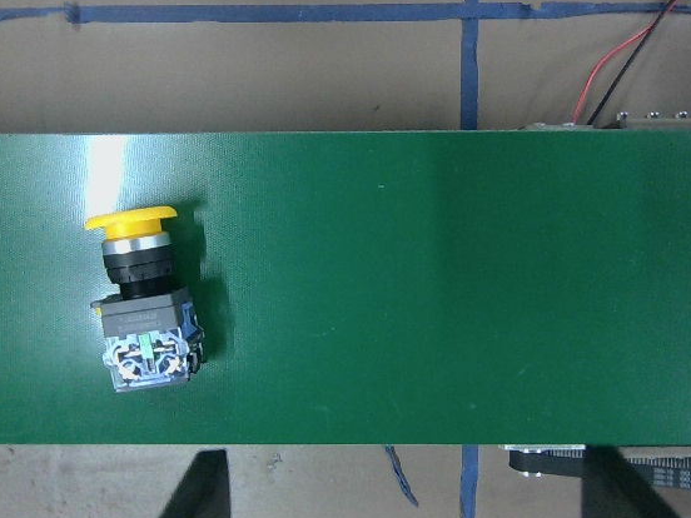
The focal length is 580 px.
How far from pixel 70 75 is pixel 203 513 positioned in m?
0.308

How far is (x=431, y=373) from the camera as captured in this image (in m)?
0.280

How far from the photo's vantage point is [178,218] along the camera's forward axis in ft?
0.923

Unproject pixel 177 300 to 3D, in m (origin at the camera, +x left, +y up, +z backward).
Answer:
(0.075, -0.019, -0.262)

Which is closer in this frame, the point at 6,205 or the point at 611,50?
the point at 6,205

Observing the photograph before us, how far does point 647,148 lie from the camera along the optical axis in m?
0.273

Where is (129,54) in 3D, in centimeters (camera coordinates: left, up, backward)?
(12.8, 12.2, -34.7)

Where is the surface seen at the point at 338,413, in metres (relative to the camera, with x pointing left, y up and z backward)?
(0.003, -0.074, -0.281)

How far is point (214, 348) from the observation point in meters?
0.283

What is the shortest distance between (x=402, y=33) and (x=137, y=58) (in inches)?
6.22

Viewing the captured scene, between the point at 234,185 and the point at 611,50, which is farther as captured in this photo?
the point at 611,50

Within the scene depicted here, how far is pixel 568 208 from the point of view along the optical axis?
0.275m

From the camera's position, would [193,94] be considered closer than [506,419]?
No

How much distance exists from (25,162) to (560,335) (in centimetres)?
26.9

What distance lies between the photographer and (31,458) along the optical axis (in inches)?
14.19

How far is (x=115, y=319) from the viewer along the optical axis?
0.256 metres

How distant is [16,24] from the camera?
1.143ft

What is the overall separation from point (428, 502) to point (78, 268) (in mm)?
240

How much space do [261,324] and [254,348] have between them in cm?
1.2

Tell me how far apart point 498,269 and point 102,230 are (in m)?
0.191

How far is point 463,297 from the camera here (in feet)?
0.913
